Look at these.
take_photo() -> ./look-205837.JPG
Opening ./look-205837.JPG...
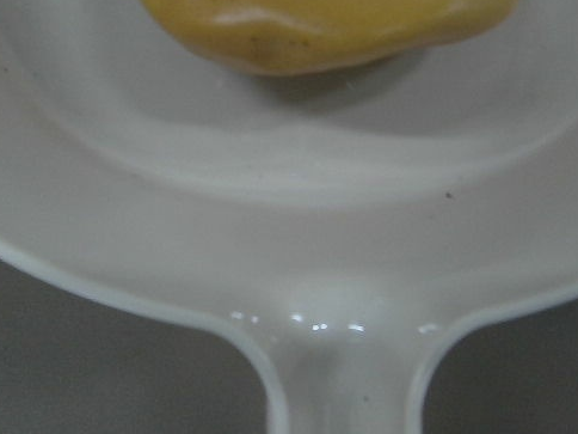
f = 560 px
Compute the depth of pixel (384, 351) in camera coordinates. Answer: 13.0 cm
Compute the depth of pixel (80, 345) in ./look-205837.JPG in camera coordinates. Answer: 18.1 cm
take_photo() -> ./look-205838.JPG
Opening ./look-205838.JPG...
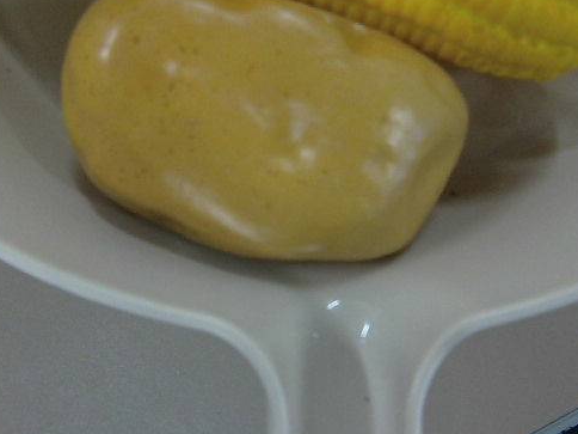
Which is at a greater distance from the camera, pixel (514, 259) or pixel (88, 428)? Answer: Pixel (88, 428)
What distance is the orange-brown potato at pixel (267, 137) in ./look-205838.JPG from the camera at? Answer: 10.8 cm
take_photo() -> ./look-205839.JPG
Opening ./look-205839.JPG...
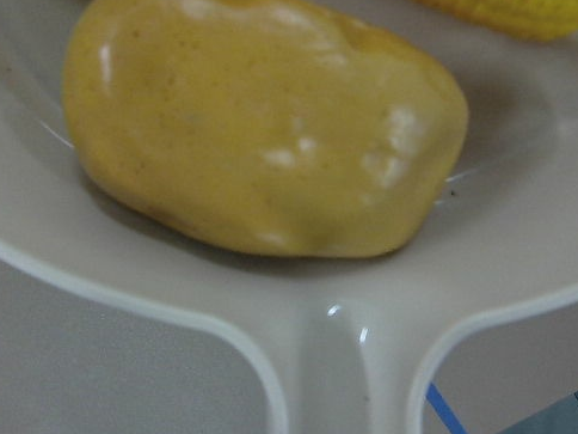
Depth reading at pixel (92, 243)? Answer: 12.8 cm
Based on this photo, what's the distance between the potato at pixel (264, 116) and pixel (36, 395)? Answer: 34.1 cm
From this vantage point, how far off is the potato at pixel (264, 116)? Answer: 13.8 cm
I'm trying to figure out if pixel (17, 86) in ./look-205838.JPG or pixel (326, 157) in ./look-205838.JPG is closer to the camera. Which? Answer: Pixel (326, 157) in ./look-205838.JPG
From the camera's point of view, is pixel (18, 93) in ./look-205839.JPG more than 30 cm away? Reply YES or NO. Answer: NO
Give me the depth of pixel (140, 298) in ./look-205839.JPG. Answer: 11.5 cm
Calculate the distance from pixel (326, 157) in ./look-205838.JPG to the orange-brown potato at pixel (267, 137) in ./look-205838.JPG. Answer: 1.2 cm
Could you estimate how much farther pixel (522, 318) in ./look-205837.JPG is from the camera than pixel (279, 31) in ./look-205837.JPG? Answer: 7.0 cm
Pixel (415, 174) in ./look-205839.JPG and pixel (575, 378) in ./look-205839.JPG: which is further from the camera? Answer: Pixel (575, 378) in ./look-205839.JPG
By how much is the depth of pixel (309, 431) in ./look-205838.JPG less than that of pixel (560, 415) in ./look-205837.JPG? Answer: 10.2 cm
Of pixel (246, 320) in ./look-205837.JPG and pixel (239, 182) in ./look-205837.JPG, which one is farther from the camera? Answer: Pixel (239, 182) in ./look-205837.JPG
